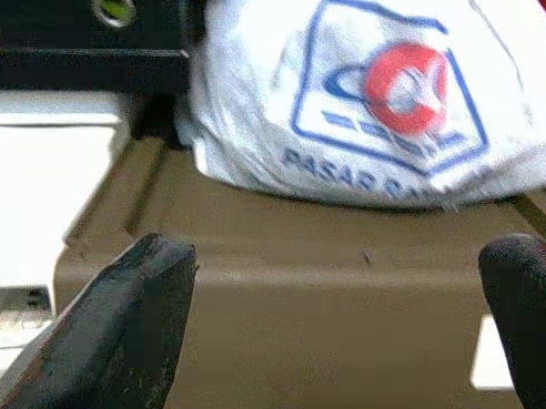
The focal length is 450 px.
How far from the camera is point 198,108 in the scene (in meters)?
0.370

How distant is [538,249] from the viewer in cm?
8.2

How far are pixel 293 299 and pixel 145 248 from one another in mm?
185

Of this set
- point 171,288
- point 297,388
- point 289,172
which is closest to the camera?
point 171,288

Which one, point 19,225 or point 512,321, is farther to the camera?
point 19,225

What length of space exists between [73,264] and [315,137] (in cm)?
17.5

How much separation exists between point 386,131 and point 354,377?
0.167m

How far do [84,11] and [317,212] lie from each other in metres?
0.209

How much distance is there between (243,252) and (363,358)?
0.098 metres

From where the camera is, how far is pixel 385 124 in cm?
31.4

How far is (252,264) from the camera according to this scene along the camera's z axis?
0.876ft

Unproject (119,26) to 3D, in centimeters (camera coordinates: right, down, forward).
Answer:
(-10.4, -12.0, 31.8)

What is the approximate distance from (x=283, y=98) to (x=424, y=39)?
10.1cm

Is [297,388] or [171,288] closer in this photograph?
[171,288]

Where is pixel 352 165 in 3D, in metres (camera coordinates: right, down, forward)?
(0.057, -0.028, 0.326)

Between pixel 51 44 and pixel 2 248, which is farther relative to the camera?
pixel 2 248

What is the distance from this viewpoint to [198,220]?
31.8 cm

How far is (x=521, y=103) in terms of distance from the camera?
13.12 inches

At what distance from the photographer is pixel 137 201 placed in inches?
12.46

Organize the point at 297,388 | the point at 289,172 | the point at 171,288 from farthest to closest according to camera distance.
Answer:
the point at 289,172 > the point at 297,388 > the point at 171,288

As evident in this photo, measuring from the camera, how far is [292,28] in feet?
1.037

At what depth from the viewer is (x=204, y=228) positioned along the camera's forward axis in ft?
1.010

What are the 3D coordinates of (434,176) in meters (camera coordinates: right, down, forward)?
(0.115, -0.019, 0.316)
